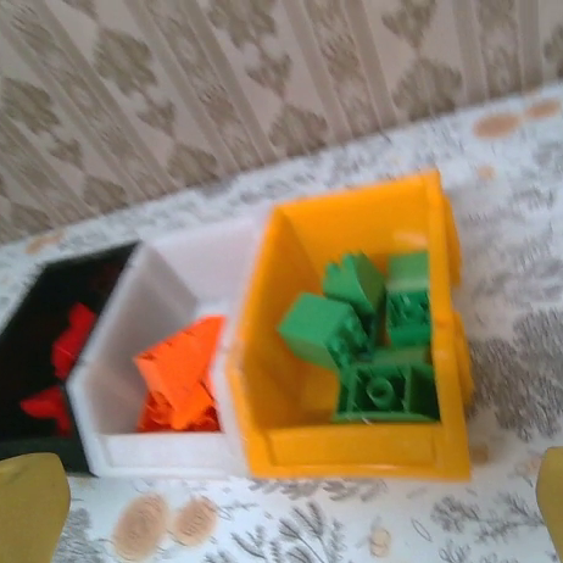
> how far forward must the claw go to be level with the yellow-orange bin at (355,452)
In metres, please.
0.116m
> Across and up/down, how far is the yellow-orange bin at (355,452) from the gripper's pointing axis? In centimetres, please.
right: 2.9cm and down: 10.6cm
